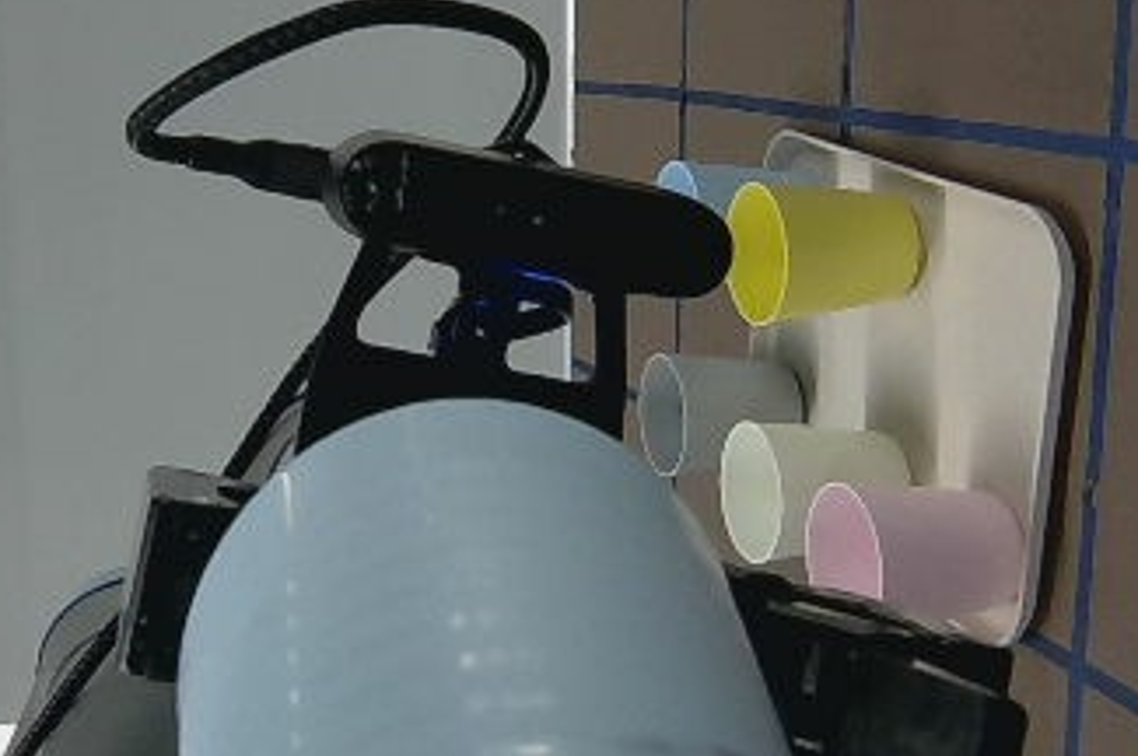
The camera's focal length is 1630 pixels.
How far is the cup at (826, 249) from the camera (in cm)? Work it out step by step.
Physical size ≈ 6.3 cm
Endpoints: (826, 190), (826, 309)
Size in pixels = 309 − 190 = 119 px
Distance from the camera = focal length × physical size ÷ size in pixels = 1630 × 6.3 ÷ 119 = 86.3 cm
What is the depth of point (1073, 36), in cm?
73.1
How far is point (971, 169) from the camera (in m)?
0.815
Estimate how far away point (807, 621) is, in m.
0.269
